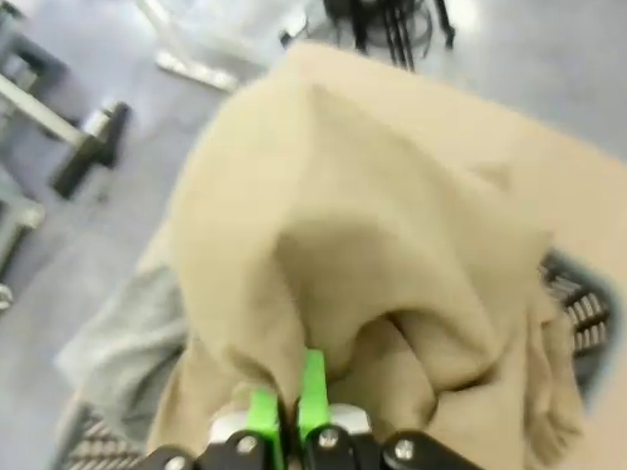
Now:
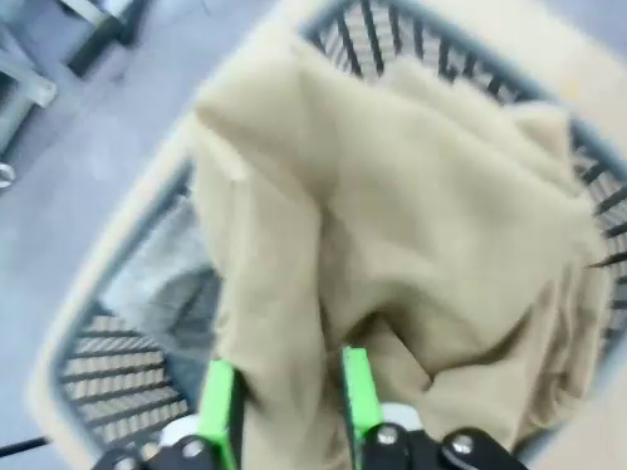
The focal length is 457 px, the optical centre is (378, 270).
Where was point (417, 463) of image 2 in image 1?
on the gripper
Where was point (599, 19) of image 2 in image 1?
[557, 79]
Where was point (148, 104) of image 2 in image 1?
[134, 223]
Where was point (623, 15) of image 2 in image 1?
[580, 71]
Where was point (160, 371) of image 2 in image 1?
out of view
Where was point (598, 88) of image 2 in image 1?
[537, 161]
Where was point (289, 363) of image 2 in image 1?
out of view
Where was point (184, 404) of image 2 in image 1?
out of view
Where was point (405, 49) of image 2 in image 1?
hidden
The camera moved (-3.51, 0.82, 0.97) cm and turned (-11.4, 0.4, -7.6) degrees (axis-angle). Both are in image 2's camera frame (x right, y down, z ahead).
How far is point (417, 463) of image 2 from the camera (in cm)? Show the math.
In image 1: it moves with the camera, so can't triangulate
Depth by eye ≈ 9.5 cm
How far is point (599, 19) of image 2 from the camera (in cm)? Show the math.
In image 1: (557, 79)
Lens distortion: too large to triangulate
Depth by eye ≈ 118.2 cm
